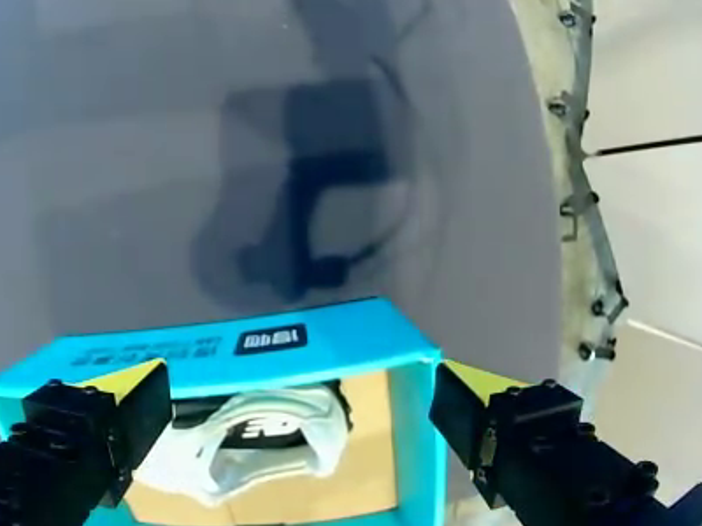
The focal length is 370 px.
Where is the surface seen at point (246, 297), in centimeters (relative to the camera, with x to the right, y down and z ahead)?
(-10.0, 3.4, 34.7)

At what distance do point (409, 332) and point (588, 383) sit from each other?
1.669m

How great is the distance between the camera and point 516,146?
0.374 m

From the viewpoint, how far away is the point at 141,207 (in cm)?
31.7

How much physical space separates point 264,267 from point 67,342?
23.2 cm

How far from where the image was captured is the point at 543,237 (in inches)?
15.58

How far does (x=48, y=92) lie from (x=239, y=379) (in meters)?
0.373

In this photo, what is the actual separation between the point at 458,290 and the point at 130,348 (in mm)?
328

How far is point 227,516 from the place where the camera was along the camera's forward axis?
37.6 centimetres

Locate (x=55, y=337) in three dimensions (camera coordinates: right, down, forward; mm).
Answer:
(-328, 96, 316)

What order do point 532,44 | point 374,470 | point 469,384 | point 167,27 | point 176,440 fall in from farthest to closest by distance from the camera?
point 532,44 → point 374,470 → point 167,27 → point 176,440 → point 469,384

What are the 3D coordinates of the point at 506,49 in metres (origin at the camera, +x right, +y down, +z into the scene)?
(0.192, -0.242, 0.358)

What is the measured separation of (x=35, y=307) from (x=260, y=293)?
0.889 ft

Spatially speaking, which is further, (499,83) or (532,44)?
(532,44)

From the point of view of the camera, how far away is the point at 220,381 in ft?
0.712

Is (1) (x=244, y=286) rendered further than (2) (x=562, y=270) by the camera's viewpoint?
No

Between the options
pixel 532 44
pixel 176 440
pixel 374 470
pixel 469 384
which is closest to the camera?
pixel 469 384

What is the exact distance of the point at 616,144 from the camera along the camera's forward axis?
0.968 metres

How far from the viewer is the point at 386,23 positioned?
1.086 feet

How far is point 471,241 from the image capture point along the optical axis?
1.241 ft

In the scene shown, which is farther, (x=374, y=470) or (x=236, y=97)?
(x=374, y=470)

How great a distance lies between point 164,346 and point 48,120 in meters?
0.281

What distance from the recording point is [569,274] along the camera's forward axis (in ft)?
4.261
